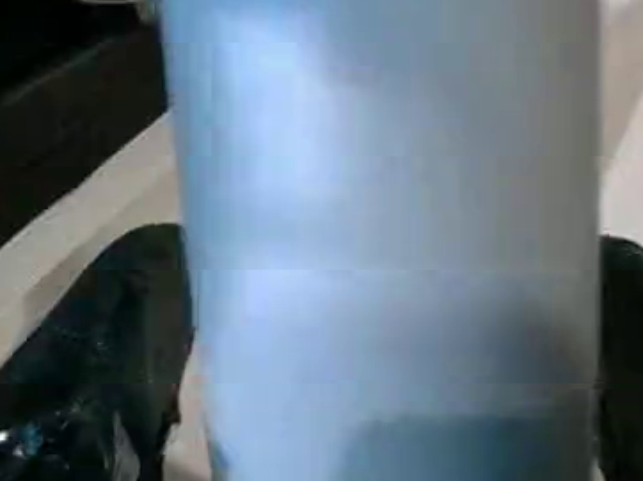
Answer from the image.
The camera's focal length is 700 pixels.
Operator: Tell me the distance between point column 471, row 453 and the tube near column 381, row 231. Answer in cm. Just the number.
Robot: 2.4
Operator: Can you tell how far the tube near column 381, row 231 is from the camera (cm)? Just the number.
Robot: 6.4
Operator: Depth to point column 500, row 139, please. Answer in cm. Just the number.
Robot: 6.2
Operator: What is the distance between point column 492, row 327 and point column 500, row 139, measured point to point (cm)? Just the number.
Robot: 1.8
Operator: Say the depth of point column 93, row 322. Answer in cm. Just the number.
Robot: 7.4
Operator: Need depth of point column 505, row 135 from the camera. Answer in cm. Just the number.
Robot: 6.2
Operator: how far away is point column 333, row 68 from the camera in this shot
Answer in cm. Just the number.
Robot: 6.1
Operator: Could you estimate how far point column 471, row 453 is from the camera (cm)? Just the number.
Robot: 6.9
